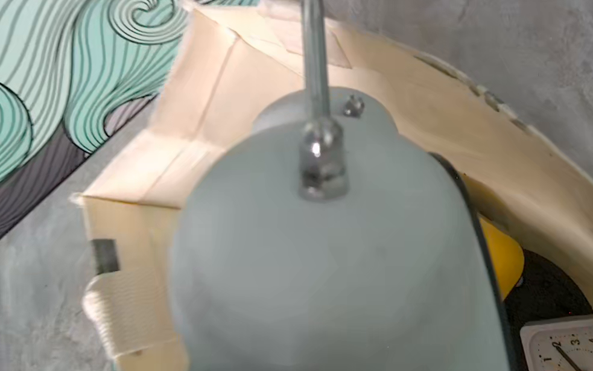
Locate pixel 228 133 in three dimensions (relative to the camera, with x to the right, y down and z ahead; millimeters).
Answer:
(-38, -29, 241)

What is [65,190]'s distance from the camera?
2.284 ft

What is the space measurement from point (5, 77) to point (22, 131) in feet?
0.34

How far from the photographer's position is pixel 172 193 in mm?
248

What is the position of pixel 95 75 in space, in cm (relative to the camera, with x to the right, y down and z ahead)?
(-29.0, -15.3, 61.4)

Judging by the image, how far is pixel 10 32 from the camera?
526 mm

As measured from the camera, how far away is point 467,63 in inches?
14.95

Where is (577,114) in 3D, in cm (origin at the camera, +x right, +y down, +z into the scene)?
(24.3, -5.6, 32.4)

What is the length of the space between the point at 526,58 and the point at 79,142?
67.2 centimetres

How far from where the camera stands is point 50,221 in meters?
0.70

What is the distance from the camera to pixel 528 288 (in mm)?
273

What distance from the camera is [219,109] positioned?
23.0 cm

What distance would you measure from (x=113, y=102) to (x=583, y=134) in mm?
637

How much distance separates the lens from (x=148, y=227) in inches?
9.36

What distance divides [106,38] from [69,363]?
0.41 m

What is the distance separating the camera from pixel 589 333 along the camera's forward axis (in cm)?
23.0
